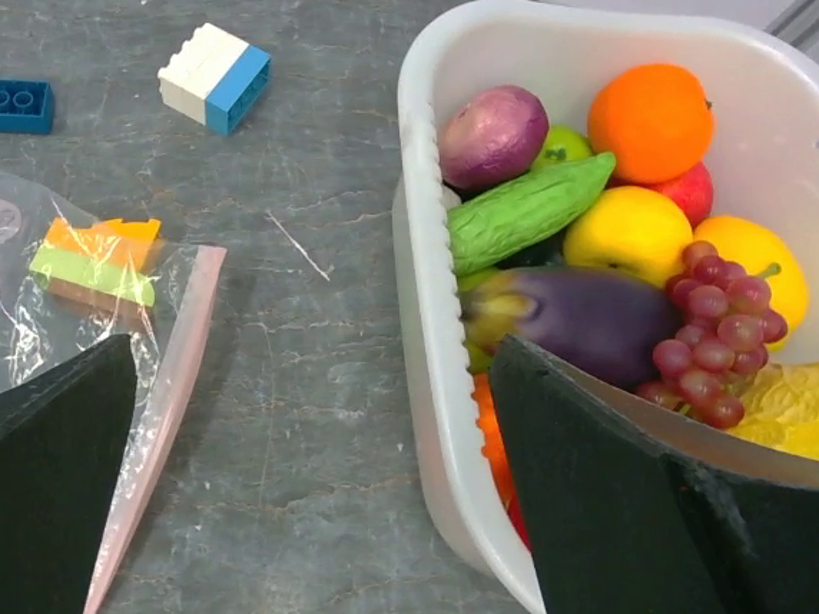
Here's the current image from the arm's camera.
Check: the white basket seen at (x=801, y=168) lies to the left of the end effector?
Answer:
No.
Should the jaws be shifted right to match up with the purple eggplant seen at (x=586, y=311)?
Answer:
Yes.
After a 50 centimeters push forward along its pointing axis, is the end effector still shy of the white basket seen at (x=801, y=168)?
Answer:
No.
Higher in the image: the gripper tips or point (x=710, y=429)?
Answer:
The gripper tips.
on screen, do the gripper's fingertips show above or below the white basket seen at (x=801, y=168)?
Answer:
Below.
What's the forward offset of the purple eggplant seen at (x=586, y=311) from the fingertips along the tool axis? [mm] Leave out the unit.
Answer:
104
